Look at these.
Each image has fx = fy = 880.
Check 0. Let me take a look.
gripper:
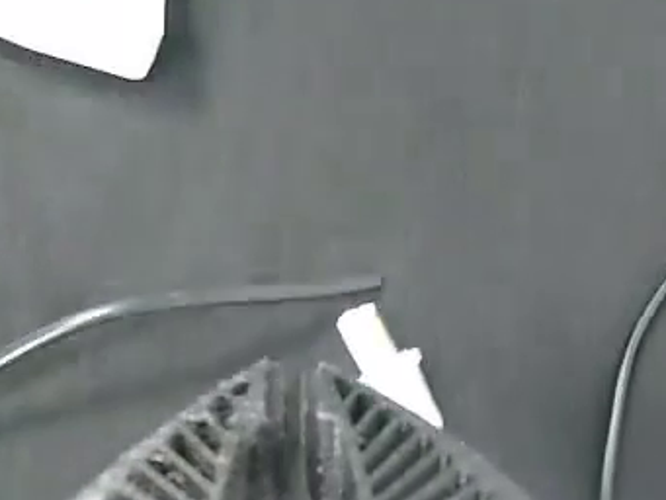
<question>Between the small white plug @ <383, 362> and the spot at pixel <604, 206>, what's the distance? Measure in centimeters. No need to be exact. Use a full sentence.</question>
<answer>From the small white plug @ <383, 362> to the spot at pixel <604, 206> it is 8 centimeters.</answer>
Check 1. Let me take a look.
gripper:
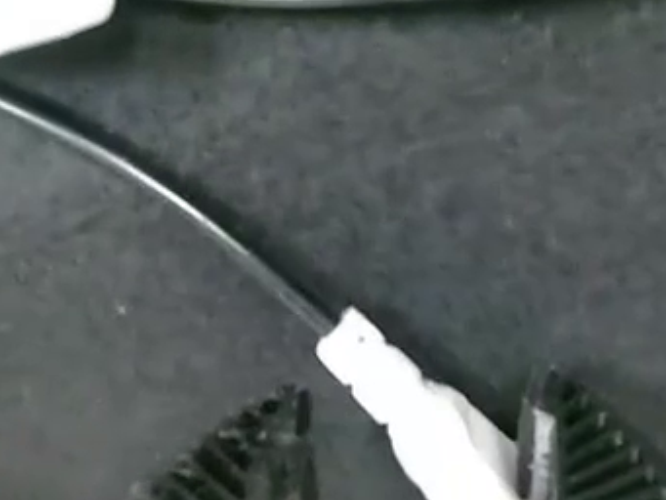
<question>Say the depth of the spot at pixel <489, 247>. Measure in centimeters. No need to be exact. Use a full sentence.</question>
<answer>From where the picture was taken, the spot at pixel <489, 247> is about 12 centimeters away.</answer>
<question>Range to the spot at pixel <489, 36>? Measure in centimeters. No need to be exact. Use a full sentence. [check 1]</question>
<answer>Along the camera's viewing axis, the spot at pixel <489, 36> is 11 centimeters out.</answer>
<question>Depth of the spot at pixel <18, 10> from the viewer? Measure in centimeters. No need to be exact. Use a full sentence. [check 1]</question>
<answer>The distance from the camera to the spot at pixel <18, 10> is 10 centimeters.</answer>
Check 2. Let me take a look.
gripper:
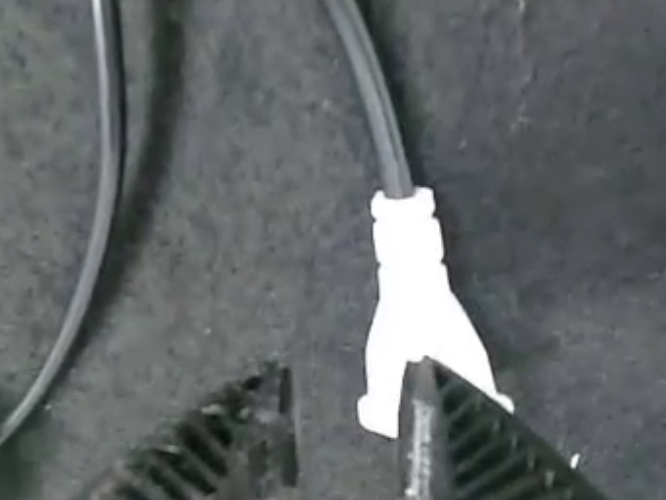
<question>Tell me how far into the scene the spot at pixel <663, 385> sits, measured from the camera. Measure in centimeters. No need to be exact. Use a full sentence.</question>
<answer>Measured from the camera, the spot at pixel <663, 385> is 15 centimeters away.</answer>
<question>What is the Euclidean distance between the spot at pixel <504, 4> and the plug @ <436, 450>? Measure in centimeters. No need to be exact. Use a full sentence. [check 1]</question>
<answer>The actual distance between the spot at pixel <504, 4> and the plug @ <436, 450> is close to 6 centimeters.</answer>
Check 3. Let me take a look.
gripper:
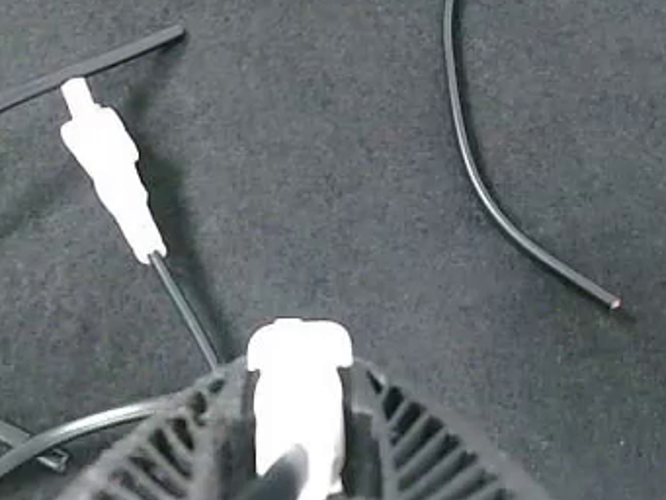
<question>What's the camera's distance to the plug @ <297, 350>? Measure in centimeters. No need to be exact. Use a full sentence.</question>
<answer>From the lens, the plug @ <297, 350> is about 13 centimeters away.</answer>
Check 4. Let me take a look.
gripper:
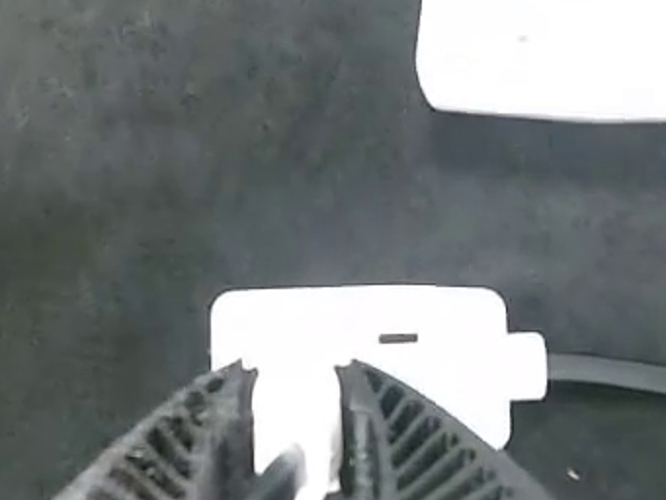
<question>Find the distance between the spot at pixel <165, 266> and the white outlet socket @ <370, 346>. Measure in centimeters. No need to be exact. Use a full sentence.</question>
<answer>As the crow flies, the spot at pixel <165, 266> to the white outlet socket @ <370, 346> is 5 centimeters.</answer>
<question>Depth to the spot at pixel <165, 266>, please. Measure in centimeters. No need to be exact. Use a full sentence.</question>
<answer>The spot at pixel <165, 266> appears at a camera distance of 17 centimeters.</answer>
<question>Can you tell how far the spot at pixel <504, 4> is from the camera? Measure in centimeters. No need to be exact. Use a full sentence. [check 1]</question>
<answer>The photo places the spot at pixel <504, 4> at a depth of 11 centimeters.</answer>
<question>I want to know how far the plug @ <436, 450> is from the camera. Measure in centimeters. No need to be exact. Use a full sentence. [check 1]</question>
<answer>The distance between the lens and the plug @ <436, 450> is 12 centimeters.</answer>
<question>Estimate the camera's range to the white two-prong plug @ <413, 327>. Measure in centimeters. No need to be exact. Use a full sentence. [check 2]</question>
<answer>Relative to the camera, the white two-prong plug @ <413, 327> sits at a depth of 14 centimeters.</answer>
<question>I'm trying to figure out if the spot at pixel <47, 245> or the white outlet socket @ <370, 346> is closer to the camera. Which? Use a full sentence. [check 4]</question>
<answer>Comparing how far the spot at pixel <47, 245> and the white outlet socket @ <370, 346> are from the camera, the nearer is the white outlet socket @ <370, 346>.</answer>
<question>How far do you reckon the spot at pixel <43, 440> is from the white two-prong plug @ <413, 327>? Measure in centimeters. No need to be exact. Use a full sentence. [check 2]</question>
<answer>The straight-line distance between the spot at pixel <43, 440> and the white two-prong plug @ <413, 327> is 7 centimeters.</answer>
